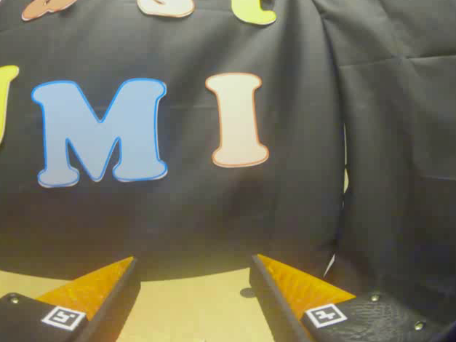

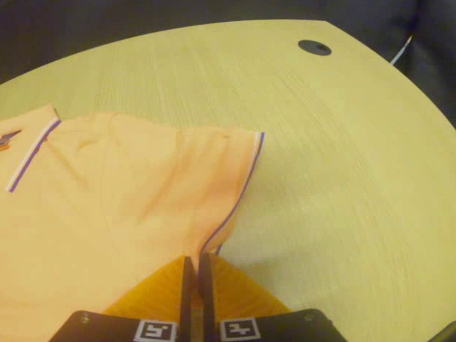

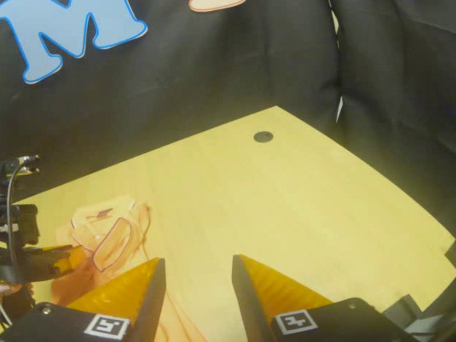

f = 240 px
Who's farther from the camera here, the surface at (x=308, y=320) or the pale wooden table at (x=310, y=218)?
the pale wooden table at (x=310, y=218)

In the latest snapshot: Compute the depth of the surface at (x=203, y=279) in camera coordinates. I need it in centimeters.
~32.7 centimeters

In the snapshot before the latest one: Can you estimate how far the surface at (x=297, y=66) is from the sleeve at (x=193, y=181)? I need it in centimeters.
~21.7 centimeters

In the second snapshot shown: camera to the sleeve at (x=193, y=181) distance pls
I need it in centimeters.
~17.2 centimeters

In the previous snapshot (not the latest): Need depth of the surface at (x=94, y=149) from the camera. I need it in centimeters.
~19.1 centimeters

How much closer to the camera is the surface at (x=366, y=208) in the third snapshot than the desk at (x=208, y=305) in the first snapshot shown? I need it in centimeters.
15.6 centimeters

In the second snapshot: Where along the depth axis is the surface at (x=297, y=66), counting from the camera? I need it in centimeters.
~26.3 centimeters

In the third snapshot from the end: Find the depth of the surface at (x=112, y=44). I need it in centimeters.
~53.3 centimeters

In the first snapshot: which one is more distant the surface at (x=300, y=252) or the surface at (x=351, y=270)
the surface at (x=300, y=252)

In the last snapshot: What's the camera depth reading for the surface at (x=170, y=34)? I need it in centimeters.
~52.1 centimeters

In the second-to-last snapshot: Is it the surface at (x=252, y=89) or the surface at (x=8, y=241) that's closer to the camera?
the surface at (x=8, y=241)

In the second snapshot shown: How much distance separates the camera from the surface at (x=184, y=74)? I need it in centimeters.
~25.6 centimeters

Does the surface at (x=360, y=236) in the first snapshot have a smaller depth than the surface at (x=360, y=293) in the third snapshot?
no

